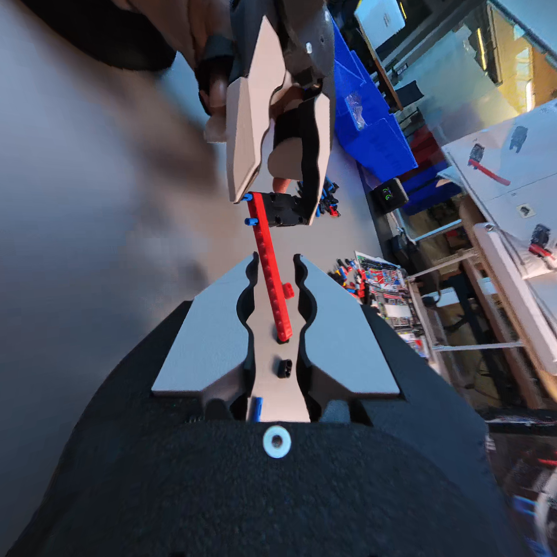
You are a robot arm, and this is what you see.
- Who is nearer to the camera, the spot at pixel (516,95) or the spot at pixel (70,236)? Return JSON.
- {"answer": "spot at pixel (70,236)"}
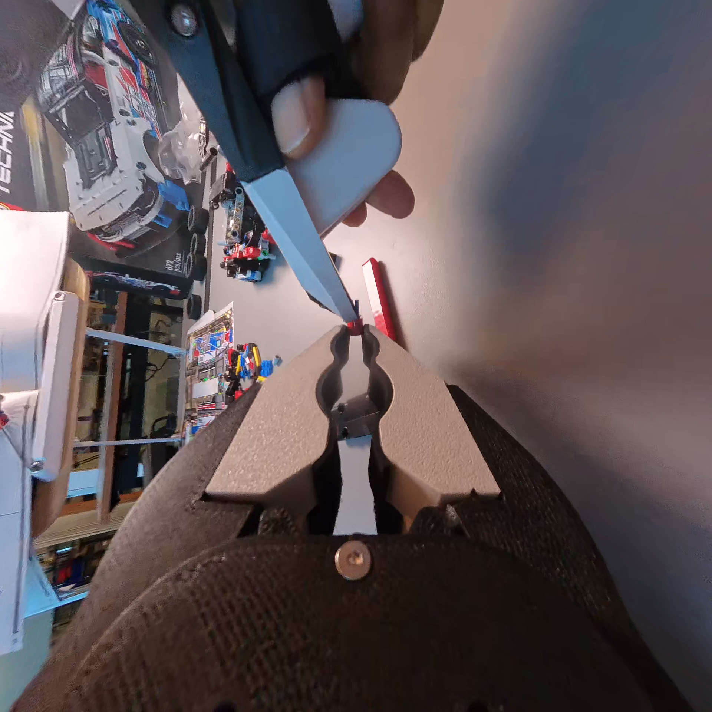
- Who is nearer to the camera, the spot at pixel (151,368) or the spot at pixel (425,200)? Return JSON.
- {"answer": "spot at pixel (425,200)"}
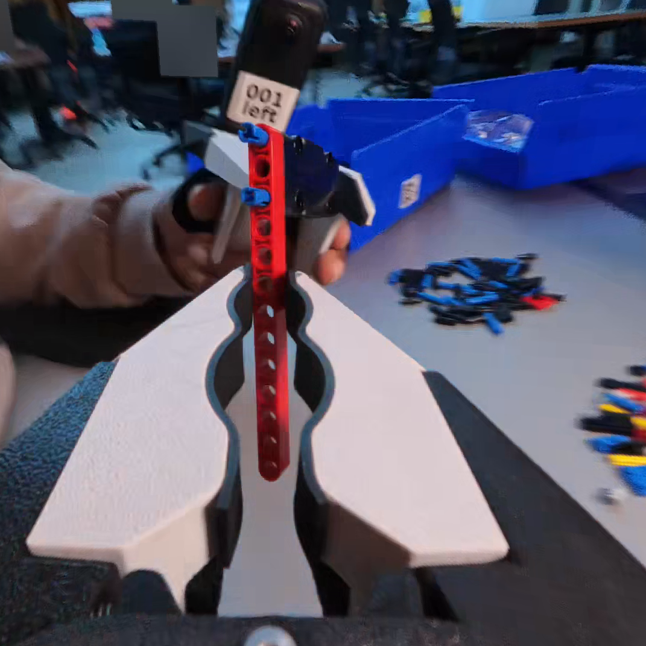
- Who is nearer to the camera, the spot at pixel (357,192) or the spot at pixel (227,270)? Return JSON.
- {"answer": "spot at pixel (357,192)"}
